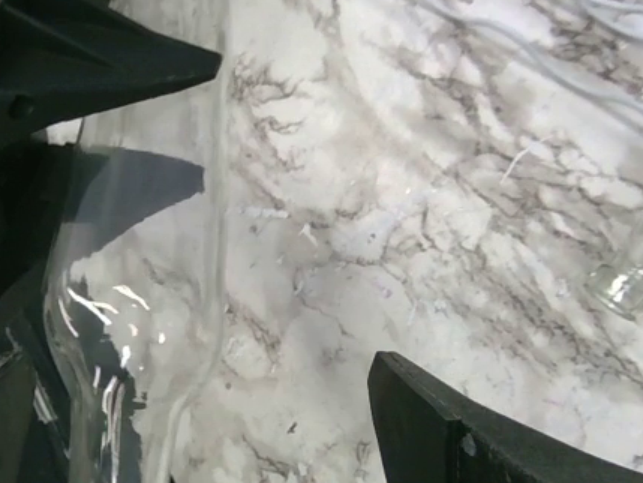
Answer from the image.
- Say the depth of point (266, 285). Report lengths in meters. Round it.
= 0.45
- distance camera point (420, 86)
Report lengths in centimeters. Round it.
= 45
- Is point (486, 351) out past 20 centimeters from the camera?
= yes
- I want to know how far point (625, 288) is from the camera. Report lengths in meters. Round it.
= 0.38
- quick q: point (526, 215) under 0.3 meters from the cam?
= no
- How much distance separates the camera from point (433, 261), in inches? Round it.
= 16
